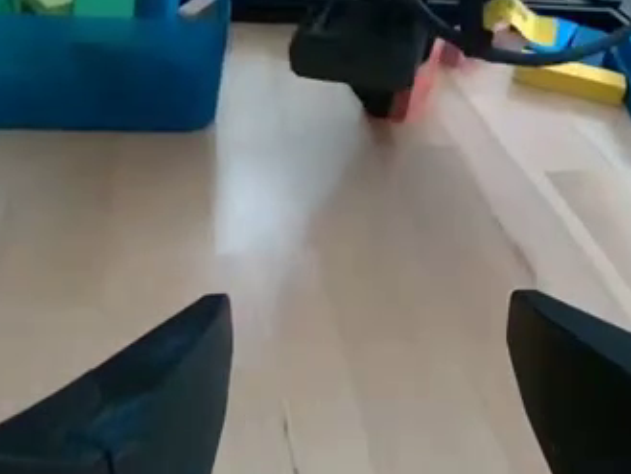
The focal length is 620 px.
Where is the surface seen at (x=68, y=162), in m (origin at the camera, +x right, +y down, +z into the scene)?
(-0.126, -0.038, 0.312)

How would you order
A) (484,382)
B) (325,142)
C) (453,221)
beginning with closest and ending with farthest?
(484,382) < (453,221) < (325,142)

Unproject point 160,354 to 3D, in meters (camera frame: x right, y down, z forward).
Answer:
(-0.020, 0.015, 0.080)

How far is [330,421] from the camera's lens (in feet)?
0.719

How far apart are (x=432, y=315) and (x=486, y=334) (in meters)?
0.023

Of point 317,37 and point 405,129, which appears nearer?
point 317,37

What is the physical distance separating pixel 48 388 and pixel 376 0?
0.206 metres

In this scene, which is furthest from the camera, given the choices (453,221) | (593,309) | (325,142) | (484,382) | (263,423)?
(325,142)

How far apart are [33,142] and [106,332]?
13.8 centimetres

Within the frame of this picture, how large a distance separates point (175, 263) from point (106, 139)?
0.104m

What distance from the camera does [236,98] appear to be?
0.376m

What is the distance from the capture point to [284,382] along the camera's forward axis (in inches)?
9.02

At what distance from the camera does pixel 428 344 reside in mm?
250

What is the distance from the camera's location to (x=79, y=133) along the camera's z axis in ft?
1.090

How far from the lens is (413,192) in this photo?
0.325m

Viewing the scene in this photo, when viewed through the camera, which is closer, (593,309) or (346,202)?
(593,309)

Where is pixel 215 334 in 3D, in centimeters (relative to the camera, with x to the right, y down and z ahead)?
(-1.5, 1.4, 9.2)

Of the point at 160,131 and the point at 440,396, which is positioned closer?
the point at 440,396

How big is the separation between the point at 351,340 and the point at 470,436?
0.056 metres

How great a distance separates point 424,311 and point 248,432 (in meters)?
0.092

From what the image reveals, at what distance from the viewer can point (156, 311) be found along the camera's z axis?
0.810 ft

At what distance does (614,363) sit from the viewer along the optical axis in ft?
0.249

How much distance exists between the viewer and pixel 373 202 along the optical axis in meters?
0.314
